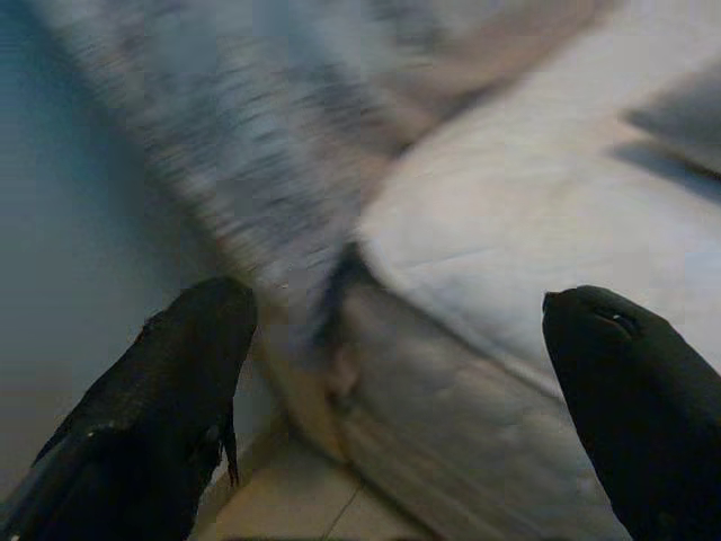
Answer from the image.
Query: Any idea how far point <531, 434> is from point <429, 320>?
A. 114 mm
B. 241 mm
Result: A.
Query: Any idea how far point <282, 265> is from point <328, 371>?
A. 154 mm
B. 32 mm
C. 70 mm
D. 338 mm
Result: A.
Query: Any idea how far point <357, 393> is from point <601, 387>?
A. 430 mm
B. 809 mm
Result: A.
